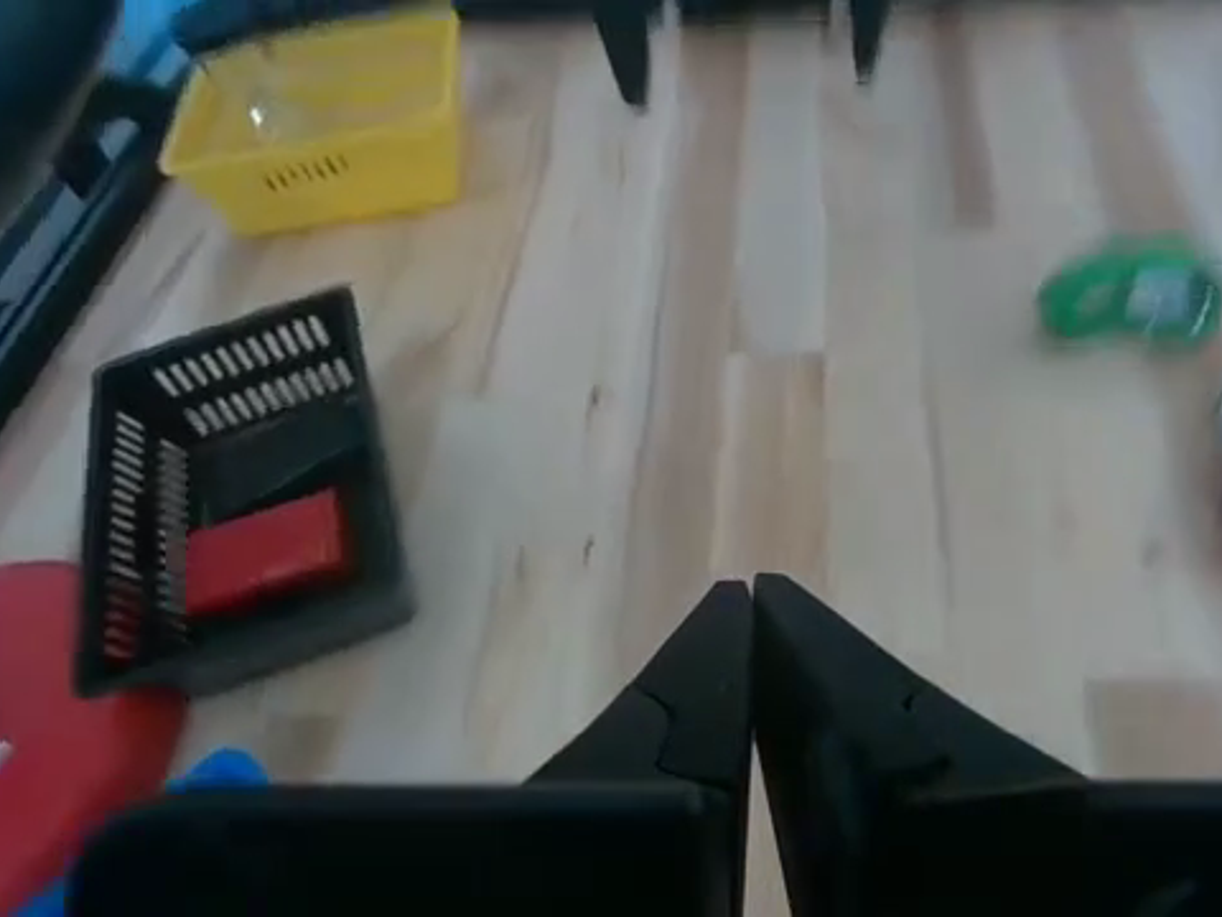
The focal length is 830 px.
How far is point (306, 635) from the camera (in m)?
0.30
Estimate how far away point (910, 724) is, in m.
0.07
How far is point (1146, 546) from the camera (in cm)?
30.6
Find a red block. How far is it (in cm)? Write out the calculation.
Pixel: (276, 551)
Endpoints: (186, 582), (342, 534)
Span in pixels = √((342 − 186)² + (582 − 534)²) = 163 px
Actual span ≈ 6.3 cm
Depth = focal length × actual span / span in pixels = 830 × 6.3 / 163 = 32.1 cm
